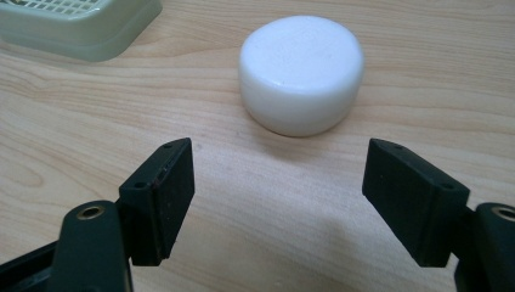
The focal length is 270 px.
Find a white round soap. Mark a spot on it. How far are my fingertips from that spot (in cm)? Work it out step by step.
Where the fingertips would meet: at (277, 161), depth ≈ 11.2 cm
White round soap: at (301, 73), depth ≈ 12.2 cm
Ahead = object depth - fingertip depth = 12.2 - 11.2 = 1.0 cm
Right of the fingertips ≈ 1.2 cm
Down from the fingertips ≈ -4.0 cm
Total distance = √(ahead² + right² + down²) = √(1.0² + 1.2² + (-4.0)²) = 4.3 cm
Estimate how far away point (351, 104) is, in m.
0.135
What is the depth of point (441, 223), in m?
0.067
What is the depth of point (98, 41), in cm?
18.4
